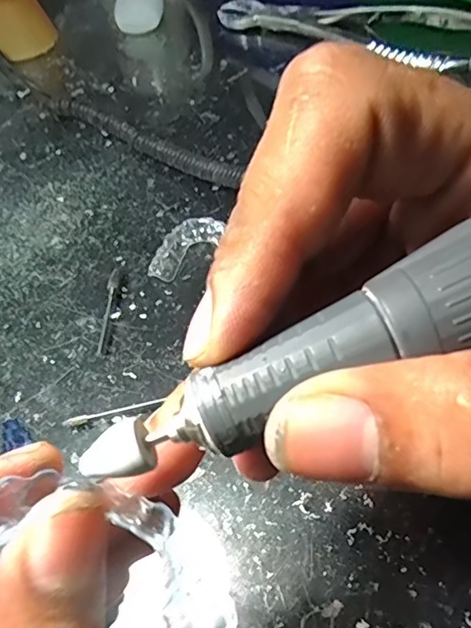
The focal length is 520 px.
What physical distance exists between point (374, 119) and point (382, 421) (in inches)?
1.83

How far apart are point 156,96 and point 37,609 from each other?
1.188 ft

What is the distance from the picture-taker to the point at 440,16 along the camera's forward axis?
378 mm

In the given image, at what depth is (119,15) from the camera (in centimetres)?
44.2

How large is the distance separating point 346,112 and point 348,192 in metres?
0.011

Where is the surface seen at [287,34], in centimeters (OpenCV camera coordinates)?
(4.3, -19.1, 41.8)

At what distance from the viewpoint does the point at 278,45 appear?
0.420 m

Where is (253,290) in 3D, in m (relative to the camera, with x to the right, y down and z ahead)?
(0.004, -0.002, 0.086)

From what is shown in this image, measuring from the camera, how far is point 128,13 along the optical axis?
1.442 ft

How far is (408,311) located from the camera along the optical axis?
80 mm

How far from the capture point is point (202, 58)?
0.413 metres

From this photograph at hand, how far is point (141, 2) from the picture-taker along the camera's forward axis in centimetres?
43.9

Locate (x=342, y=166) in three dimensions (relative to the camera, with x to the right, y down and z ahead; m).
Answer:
(0.018, -0.021, 0.085)

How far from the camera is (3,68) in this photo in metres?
0.432

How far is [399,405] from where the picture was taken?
71mm
